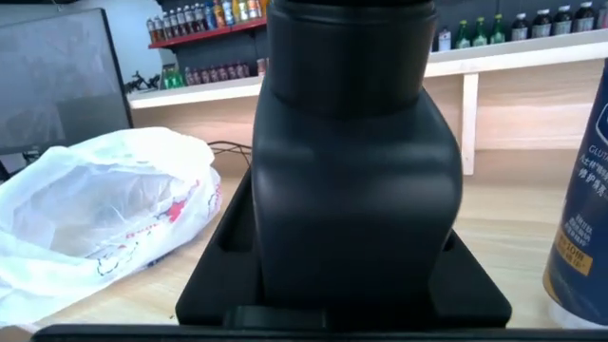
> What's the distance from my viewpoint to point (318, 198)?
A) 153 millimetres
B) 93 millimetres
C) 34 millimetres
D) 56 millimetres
D) 56 millimetres
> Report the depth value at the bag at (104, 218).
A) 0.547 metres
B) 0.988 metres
A) 0.547 metres
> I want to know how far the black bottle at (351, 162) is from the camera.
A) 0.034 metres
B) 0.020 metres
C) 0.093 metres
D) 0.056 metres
D) 0.056 metres
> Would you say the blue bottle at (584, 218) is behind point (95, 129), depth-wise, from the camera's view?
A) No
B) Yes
A) No
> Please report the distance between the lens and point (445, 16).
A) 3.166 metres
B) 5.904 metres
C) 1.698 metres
C) 1.698 metres
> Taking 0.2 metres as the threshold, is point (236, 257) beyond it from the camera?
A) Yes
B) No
B) No
